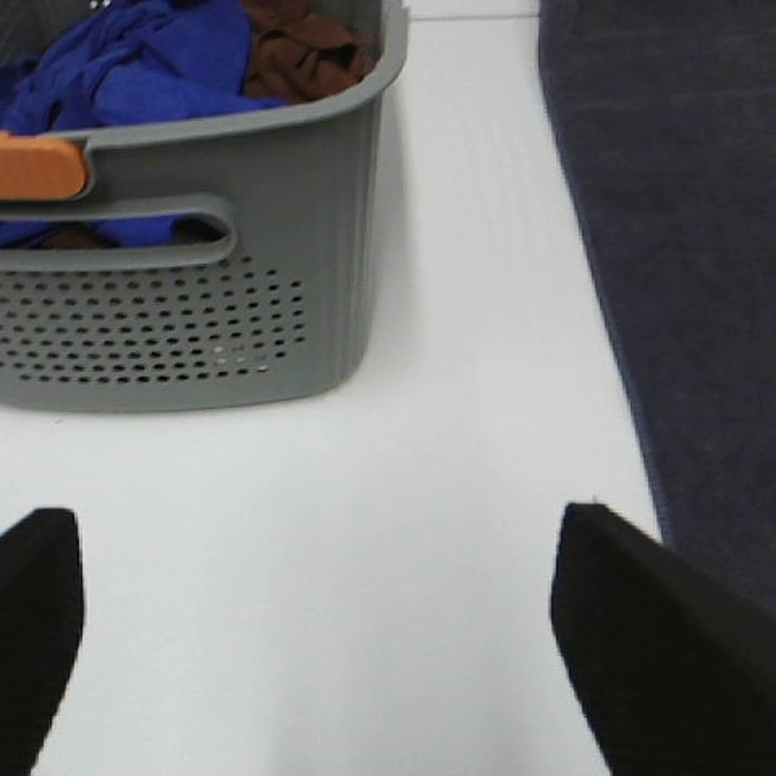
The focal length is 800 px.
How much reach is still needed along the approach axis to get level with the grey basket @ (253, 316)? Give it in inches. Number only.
10.0
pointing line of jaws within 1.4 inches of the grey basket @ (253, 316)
Nope.
